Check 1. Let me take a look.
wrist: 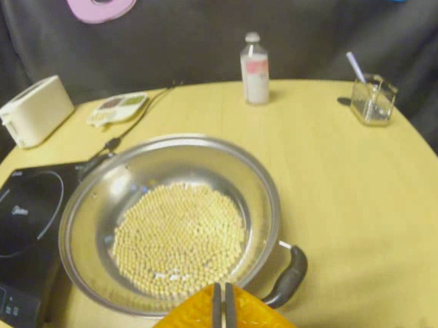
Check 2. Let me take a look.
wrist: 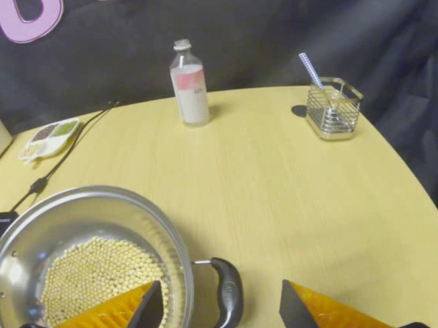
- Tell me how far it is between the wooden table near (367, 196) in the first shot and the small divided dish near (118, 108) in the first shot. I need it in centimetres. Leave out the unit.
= 63.9
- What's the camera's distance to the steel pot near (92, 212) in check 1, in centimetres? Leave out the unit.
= 31.4
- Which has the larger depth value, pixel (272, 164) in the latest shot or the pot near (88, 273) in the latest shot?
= pixel (272, 164) in the latest shot
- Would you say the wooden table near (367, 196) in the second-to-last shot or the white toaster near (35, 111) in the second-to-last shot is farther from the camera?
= white toaster
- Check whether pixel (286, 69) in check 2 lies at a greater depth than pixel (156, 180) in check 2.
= yes
